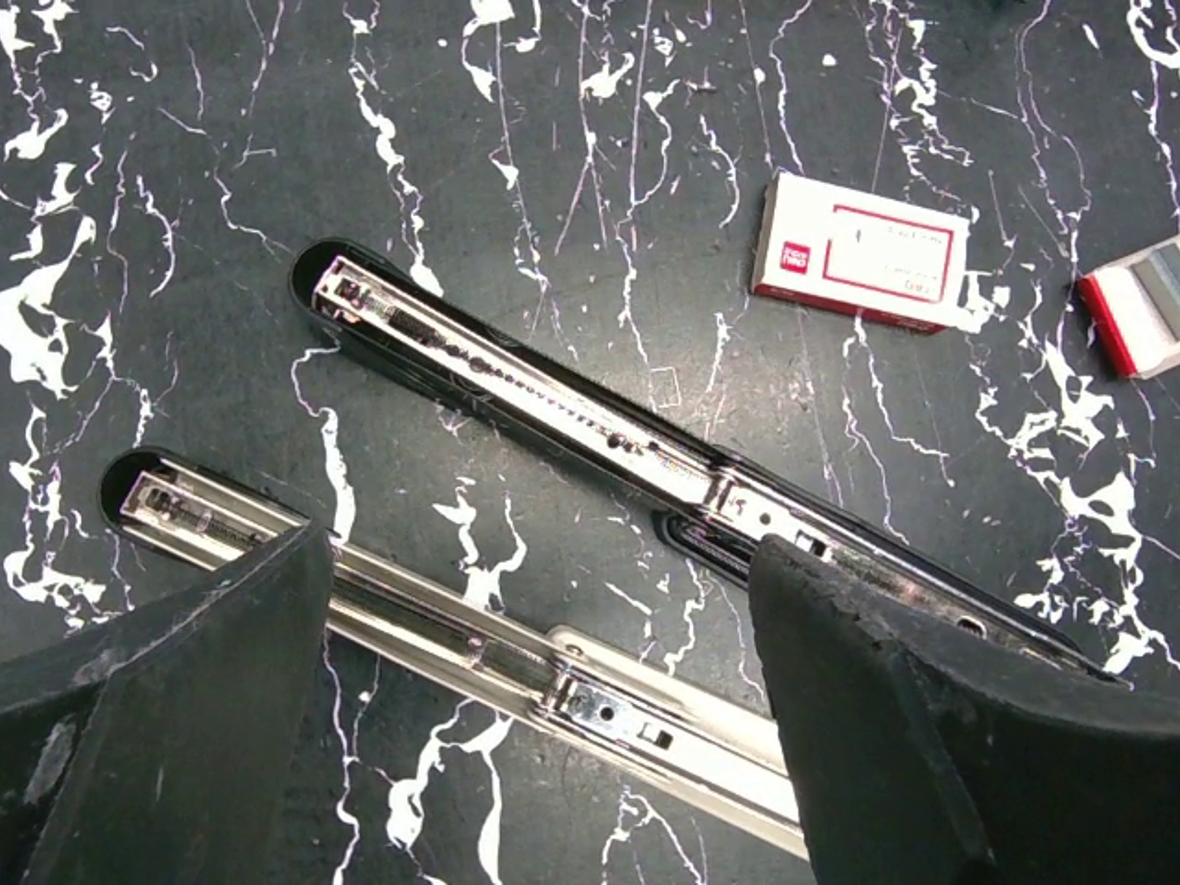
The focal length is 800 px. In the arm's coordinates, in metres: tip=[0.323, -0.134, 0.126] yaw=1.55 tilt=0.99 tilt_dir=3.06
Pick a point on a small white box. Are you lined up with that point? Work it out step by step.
Small white box: at (861, 253)
Going straight down, the gripper lands at: (504, 543)
Gap right in the picture ≈ 0.118 m
Gap up in the picture ≈ 0.096 m
Picture right, in the arm's axes = (cos(yaw), sin(yaw)) = (cos(1.55), sin(1.55)) = (0.021, 1.000)
Picture up, in the arm's axes = (-sin(yaw), cos(yaw)) = (-1.000, 0.021)
Move = gap right · picture right + gap up · picture up = 0.118 · (0.021, 1.000) + 0.096 · (-1.000, 0.021) = (-0.094, 0.120) m
New position = tip + move = (0.323, -0.134) + (-0.094, 0.120) = (0.229, -0.014) m
Length of the move = √((-0.094)² + 0.120²) = 0.152 m
Lined up (within 0.02 m)? 0.152 ≥ 0.02, so no
